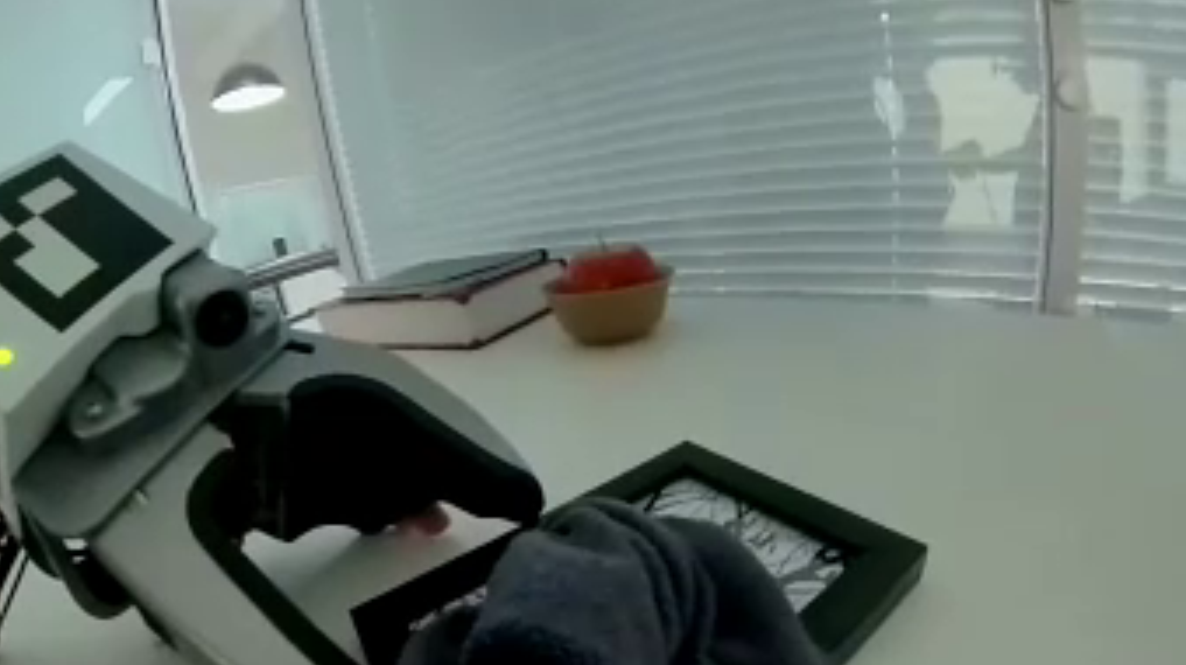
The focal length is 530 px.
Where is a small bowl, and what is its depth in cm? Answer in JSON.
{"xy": [599, 320], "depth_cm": 41.4}
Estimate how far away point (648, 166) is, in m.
0.608
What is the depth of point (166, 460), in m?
0.121
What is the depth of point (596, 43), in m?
0.568
